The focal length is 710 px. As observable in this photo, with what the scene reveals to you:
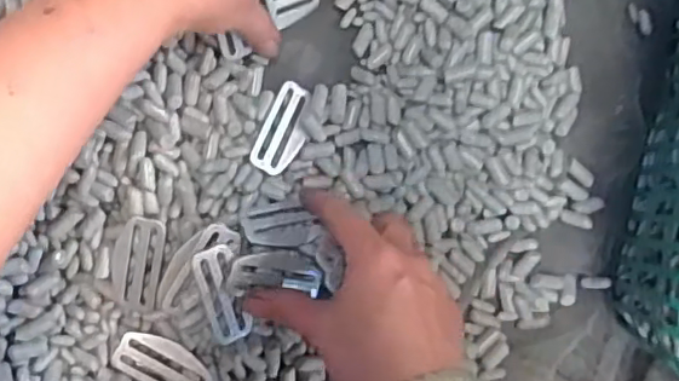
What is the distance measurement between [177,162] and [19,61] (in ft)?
0.50

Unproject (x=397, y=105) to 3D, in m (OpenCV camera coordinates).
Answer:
(0.034, -0.053, 0.449)

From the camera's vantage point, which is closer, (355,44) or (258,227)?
(258,227)

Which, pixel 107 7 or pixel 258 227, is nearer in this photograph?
pixel 107 7

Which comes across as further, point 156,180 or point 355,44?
point 355,44

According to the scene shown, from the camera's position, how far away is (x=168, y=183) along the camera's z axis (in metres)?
0.40

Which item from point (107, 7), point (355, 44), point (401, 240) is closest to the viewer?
point (107, 7)

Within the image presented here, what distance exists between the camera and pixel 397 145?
442 mm

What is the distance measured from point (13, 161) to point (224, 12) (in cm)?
13.9

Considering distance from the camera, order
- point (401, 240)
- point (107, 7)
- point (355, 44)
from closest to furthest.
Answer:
point (107, 7) → point (401, 240) → point (355, 44)

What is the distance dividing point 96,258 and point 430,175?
209mm

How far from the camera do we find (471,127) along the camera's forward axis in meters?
0.46

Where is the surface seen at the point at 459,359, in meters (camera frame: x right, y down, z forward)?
(0.055, 0.081, 0.358)

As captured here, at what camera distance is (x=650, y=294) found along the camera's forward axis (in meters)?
0.45

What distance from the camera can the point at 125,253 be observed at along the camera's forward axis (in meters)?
0.40

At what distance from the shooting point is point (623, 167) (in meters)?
0.49

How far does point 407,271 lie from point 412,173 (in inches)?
4.06

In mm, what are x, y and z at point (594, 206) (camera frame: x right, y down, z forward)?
(158, 9, 481)

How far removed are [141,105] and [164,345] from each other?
14.1 cm

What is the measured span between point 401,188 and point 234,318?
0.13 m

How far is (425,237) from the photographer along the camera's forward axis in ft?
1.50

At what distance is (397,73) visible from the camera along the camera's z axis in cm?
44.7

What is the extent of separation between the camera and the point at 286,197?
426 millimetres
